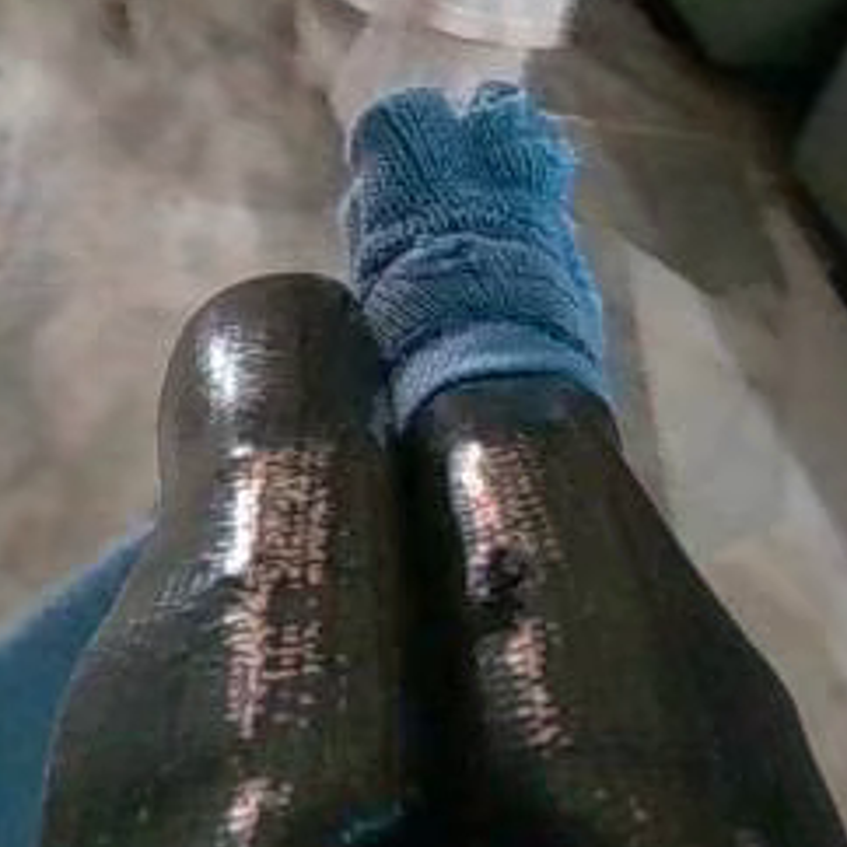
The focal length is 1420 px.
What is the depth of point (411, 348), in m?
0.088
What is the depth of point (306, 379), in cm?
8.2
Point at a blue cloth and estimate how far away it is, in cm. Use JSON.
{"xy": [470, 281], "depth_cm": 9.0}
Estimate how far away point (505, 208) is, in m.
0.093
